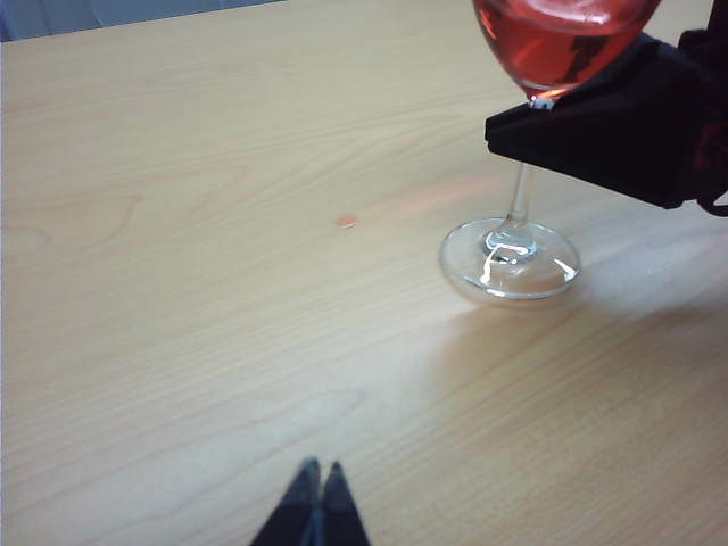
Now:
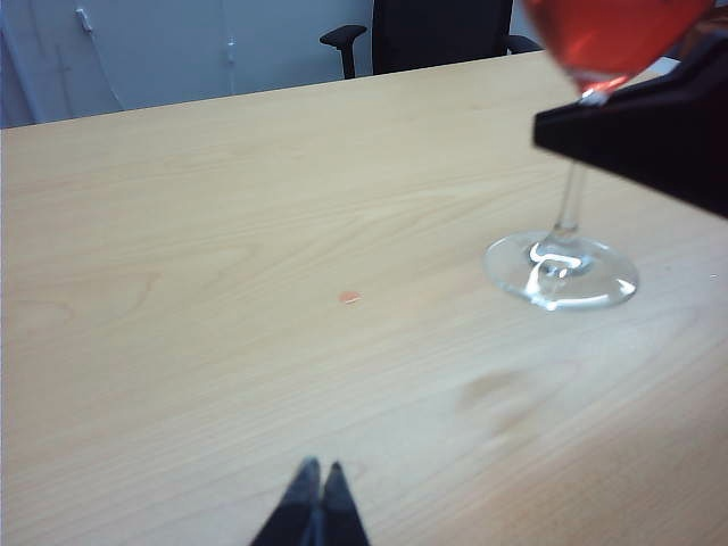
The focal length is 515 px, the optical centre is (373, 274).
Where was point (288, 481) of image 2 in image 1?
[282, 409]
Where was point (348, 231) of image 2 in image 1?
[345, 153]
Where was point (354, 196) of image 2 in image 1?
[351, 116]
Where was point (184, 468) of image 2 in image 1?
[173, 396]
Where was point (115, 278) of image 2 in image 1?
[95, 202]
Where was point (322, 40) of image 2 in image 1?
out of view
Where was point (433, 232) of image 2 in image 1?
[436, 154]
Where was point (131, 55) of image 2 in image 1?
out of view
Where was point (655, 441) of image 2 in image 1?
[670, 368]
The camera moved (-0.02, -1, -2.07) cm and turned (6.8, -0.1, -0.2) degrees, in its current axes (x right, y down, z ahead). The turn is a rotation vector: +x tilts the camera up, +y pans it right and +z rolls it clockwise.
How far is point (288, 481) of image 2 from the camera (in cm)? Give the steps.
Same point in image 1: (282, 409)
Lens distortion: small
With the camera's turn undone = (282, 409) rotated by (-6.8, 0.1, 0.2) degrees = (279, 476)
Disparity in x = 279 − 288 = -9 px, too small to triangulate
Depth ≈ 23.5 cm
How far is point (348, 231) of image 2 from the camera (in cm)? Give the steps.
Same point in image 1: (345, 153)
Lens distortion: small
With the camera's turn undone = (345, 153) rotated by (-6.8, 0.1, 0.2) degrees = (347, 216)
Disparity in y = 216 − 231 = -15 px
Pixels from centre = 216 − 274 = -58 px
Depth = (focal length × move down − pixels from centre × move ahead) ÷ disparity = (515 × (-1) − (-58) × (-2.07)) ÷ (-15) = (-515 − 120.06) ÷ (-15) = -635.06 ÷ (-15) = 42.3 cm
